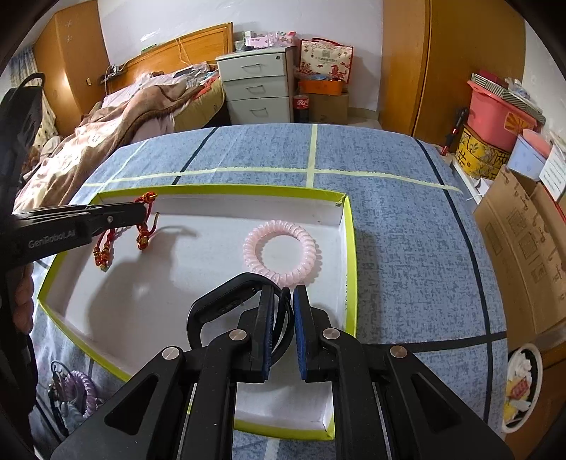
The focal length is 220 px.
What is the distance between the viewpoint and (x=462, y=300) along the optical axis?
0.386 feet

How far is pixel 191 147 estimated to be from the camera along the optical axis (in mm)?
275

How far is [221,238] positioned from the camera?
17.0 centimetres

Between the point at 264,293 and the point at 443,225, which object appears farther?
the point at 443,225

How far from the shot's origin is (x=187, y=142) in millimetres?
290

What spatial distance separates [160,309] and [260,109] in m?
1.29

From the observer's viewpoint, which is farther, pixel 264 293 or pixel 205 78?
pixel 205 78

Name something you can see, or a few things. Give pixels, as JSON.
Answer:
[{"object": "lilac coil tie", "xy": [82, 390]}, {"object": "pink spiral-coil hair tie", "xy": [281, 248]}, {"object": "black band-like strap", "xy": [212, 300]}]

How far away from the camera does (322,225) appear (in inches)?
6.66

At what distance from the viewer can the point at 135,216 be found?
146mm

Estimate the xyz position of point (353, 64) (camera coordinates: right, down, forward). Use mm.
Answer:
(508, -1225, 1113)

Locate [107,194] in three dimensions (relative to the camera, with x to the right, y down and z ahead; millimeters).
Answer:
(-202, -51, 190)

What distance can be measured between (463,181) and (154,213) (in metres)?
0.98

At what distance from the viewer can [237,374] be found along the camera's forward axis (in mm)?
60

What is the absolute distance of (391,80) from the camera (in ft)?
2.91

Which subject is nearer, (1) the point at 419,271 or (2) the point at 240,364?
(2) the point at 240,364

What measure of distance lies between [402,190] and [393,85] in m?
1.17

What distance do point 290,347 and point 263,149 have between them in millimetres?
216
